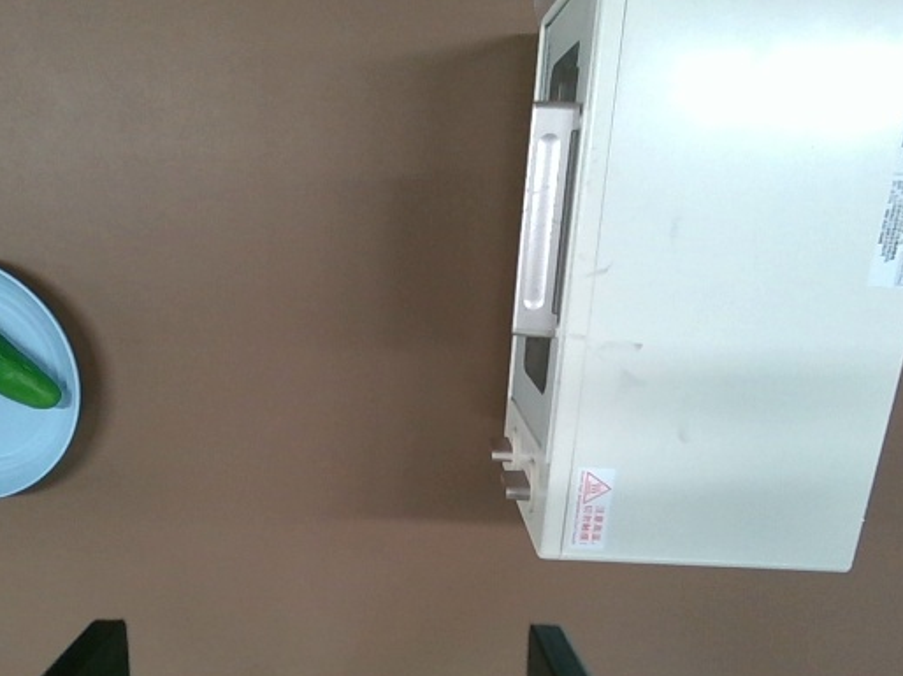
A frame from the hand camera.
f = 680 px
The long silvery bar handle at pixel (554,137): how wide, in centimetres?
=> about 2.5 cm
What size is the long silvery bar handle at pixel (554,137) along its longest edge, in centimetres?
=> about 13.2 cm
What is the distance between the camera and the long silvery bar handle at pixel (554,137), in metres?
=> about 0.382 m
